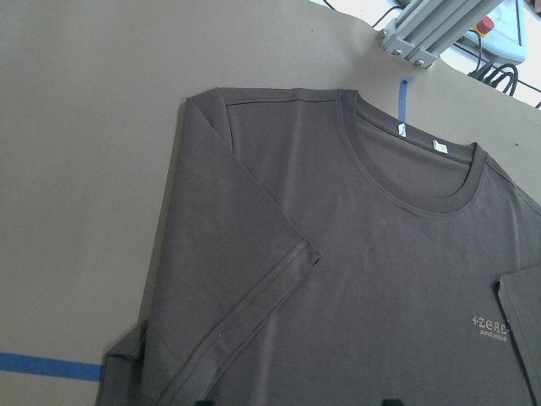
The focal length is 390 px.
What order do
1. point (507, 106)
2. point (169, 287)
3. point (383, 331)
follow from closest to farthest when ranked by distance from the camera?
point (169, 287)
point (383, 331)
point (507, 106)

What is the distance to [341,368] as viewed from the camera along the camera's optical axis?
32.0 centimetres

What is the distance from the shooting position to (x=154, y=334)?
0.888 feet

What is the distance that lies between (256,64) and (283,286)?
0.216 m

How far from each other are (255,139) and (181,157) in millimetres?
73

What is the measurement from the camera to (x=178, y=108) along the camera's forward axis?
0.339 meters

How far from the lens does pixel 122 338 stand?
268 millimetres

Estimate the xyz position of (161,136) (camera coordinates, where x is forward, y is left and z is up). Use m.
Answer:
(0.324, 0.090, 0.057)

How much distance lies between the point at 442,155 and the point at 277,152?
8.25 inches

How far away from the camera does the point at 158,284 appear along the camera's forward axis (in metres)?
0.285

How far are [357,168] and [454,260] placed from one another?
0.139m

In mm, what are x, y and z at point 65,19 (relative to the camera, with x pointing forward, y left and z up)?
(323, 170, 154)

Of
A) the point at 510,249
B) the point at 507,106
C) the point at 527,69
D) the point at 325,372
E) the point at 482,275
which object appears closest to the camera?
the point at 325,372

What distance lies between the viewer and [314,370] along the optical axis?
31.1cm

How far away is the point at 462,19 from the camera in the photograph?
0.409 m

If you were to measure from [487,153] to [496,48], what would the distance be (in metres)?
0.346

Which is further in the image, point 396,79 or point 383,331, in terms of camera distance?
point 396,79

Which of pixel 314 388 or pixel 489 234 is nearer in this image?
pixel 314 388

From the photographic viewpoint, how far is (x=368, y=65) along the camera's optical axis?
44.7cm

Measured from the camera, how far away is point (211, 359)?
282mm

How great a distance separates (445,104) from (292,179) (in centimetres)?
25.0

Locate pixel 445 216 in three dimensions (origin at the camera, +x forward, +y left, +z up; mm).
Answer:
(420, -187, -12)
